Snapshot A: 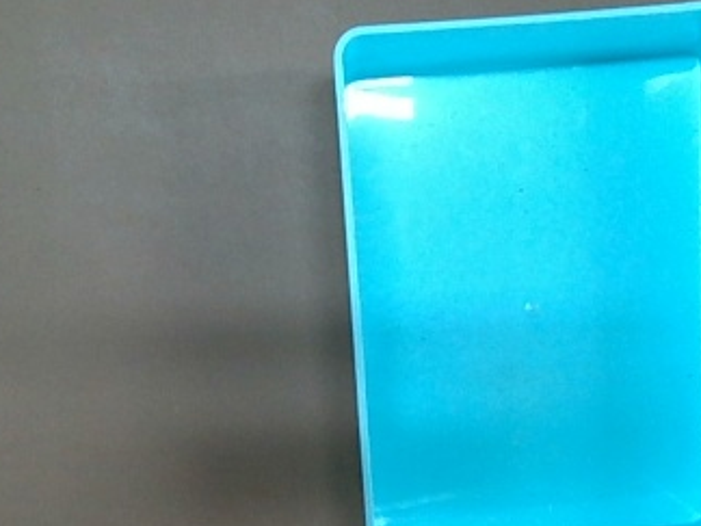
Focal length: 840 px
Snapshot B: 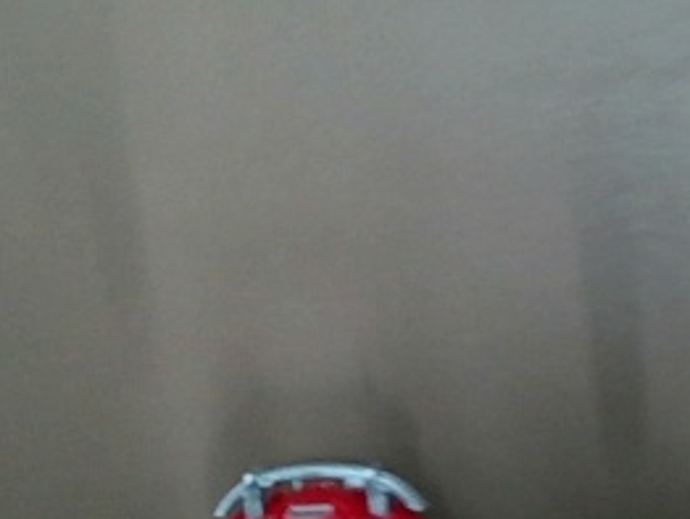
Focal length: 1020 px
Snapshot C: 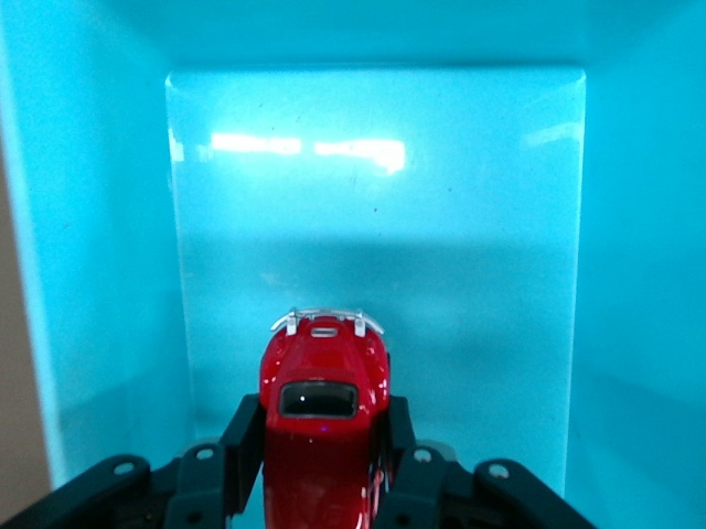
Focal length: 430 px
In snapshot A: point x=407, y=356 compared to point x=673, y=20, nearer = Point x=673, y=20
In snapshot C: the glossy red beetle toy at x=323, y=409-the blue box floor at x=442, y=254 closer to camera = The glossy red beetle toy
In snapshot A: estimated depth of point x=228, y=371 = 518 mm
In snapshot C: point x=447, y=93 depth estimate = 223 mm
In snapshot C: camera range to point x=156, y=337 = 203 mm
